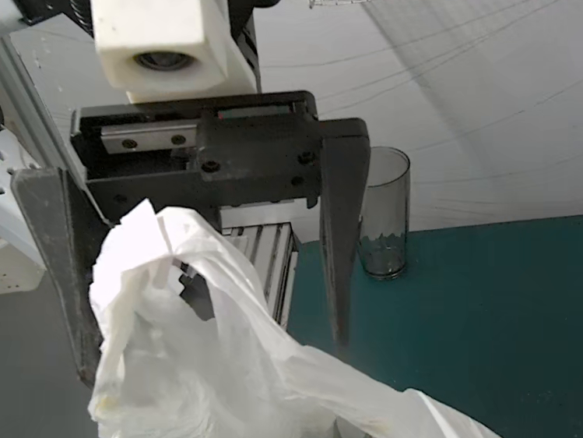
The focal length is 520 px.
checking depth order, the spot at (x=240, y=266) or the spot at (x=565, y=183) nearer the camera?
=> the spot at (x=240, y=266)
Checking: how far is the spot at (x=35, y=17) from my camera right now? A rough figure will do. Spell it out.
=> three hundred twenty-two millimetres
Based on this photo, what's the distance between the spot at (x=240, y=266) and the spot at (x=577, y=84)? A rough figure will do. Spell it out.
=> six hundred nine millimetres
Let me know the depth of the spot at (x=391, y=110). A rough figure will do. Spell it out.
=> six hundred ninety-five millimetres
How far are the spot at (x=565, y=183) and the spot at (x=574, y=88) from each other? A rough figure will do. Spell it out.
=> one hundred twenty-one millimetres
